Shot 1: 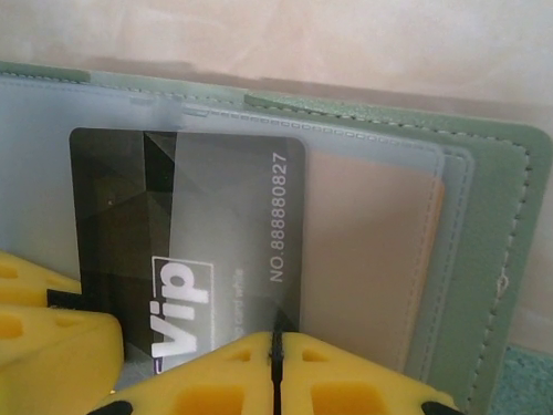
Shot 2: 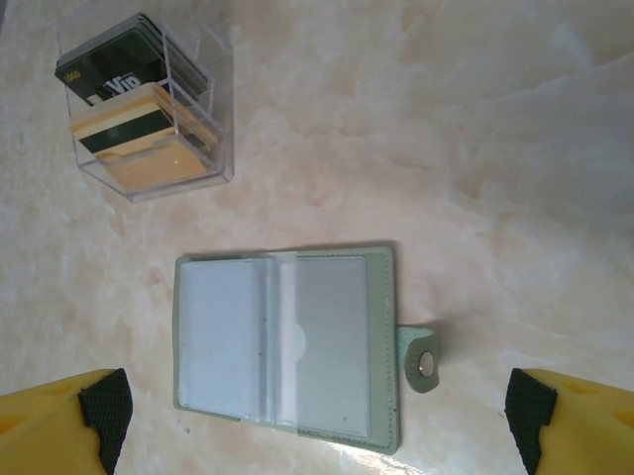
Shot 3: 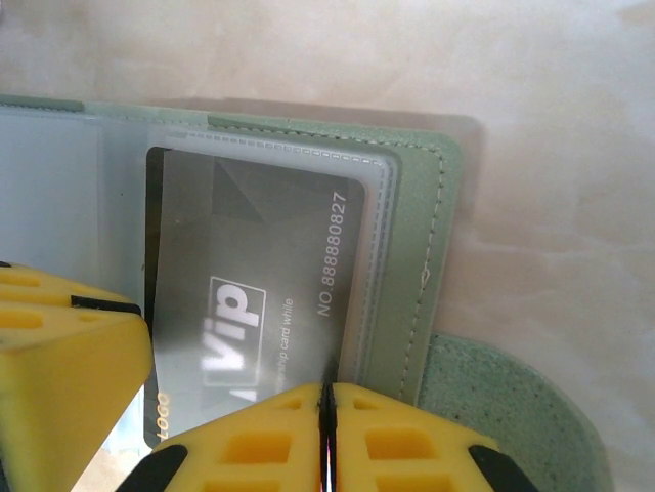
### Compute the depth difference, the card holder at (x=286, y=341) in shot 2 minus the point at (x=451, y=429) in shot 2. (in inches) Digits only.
1.6

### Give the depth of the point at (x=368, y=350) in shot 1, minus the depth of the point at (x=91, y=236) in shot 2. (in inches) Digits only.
-9.7

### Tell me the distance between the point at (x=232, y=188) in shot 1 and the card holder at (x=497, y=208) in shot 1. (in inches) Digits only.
2.0

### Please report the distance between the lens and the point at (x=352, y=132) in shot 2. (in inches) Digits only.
8.7

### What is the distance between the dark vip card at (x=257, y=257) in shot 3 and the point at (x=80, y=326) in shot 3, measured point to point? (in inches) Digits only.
1.5

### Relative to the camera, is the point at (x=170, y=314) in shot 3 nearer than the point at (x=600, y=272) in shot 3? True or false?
False

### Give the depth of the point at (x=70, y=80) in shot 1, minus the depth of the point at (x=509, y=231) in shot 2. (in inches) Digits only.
-3.0

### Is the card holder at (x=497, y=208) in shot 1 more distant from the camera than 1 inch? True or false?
True

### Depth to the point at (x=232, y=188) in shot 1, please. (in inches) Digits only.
3.5

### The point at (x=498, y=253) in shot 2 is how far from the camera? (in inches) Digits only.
7.1

